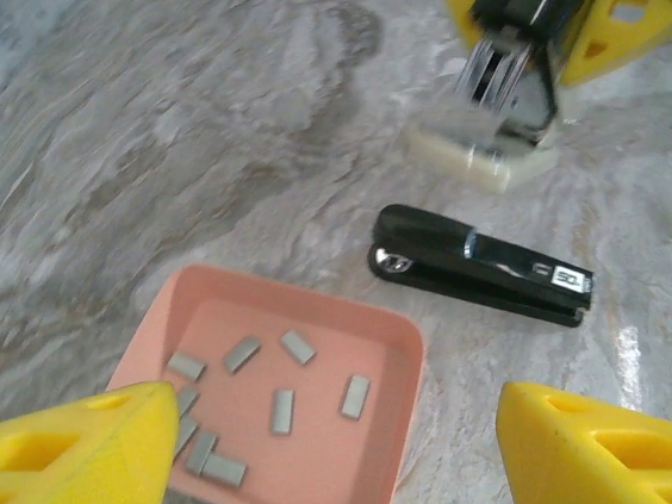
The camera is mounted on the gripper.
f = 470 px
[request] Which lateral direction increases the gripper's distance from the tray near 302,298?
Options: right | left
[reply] right
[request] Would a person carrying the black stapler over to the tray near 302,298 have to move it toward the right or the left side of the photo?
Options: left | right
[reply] left
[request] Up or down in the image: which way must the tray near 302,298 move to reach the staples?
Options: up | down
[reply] down
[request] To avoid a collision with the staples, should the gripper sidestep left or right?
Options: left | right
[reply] right
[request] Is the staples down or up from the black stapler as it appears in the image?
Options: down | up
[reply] down
